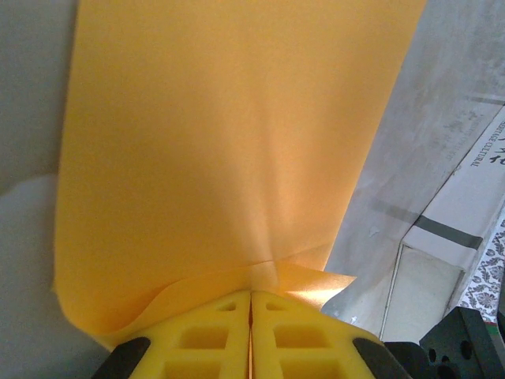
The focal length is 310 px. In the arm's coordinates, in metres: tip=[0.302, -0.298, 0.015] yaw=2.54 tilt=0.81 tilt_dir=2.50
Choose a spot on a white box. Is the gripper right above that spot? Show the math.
White box: at (440, 249)
Spot straight below the gripper: (245, 302)
Gap right in the picture ≈ 0.154 m
Gap up in the picture ≈ -0.053 m, ignoring height (the point only appears above the landing spot because of the viewpoint)
Picture right, in the arm's axes = (cos(yaw), sin(yaw)) = (cos(2.54), sin(2.54)) = (-0.824, 0.566)
Picture up, in the arm's axes = (-sin(yaw), cos(yaw)) = (-0.566, -0.824)
Move = gap right × picture right + gap up × picture up = 0.154 × (-0.824, 0.566) + (-0.053) × (-0.566, -0.824) = (-0.097, 0.131) m
Target = tip + move = (0.302, -0.298) + (-0.097, 0.131) = (0.205, -0.167) m
Distance to move = √((-0.097)² + 0.131²) = 0.163 m
Lined up (within 0.02 m)? 0.163 ≥ 0.02, so no
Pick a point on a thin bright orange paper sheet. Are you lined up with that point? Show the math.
Thin bright orange paper sheet: at (223, 118)
Spot straight below the gripper: (245, 302)
Gap right in the picture ≈ -0.007 m
Gap up in the picture ≈ 0.058 m
Picture right, in the arm's axes = (cos(yaw), sin(yaw)) = (cos(2.54), sin(2.54)) = (-0.824, 0.566)
Picture up, in the arm's axes = (-sin(yaw), cos(yaw)) = (-0.566, -0.824)
Move = gap right × picture right + gap up × picture up = -0.007 × (-0.824, 0.566) + 0.058 × (-0.566, -0.824) = (-0.027, -0.052) m
Target = tip + move = (0.302, -0.298) + (-0.027, -0.052) = (0.275, -0.350) m
Distance to move = √((-0.027)² + (-0.052)²) = 0.059 m
Lined up (within 0.02 m)? 0.059 ≥ 0.02, so no
